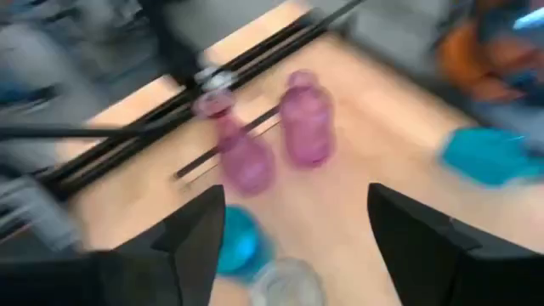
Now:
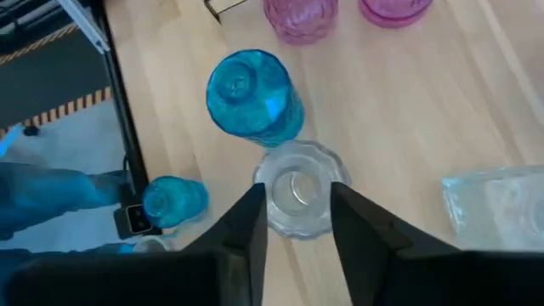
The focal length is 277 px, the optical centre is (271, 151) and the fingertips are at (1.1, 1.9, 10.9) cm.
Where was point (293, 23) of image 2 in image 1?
[247, 180]
